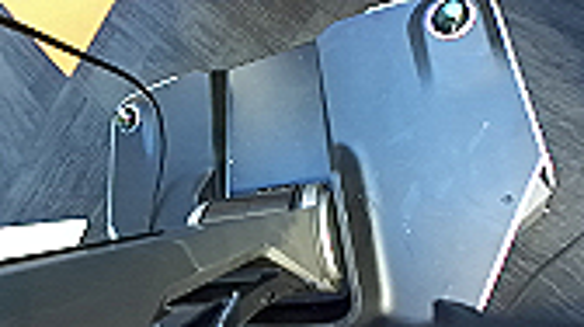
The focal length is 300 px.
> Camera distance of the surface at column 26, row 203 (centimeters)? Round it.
Around 111 centimeters
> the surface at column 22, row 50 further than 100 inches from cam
No
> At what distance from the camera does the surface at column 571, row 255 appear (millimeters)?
Around 558 millimeters
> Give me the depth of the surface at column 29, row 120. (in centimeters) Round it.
Around 113 centimeters
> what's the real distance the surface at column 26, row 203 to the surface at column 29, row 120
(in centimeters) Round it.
Around 31 centimeters
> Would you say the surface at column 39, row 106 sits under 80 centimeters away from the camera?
No
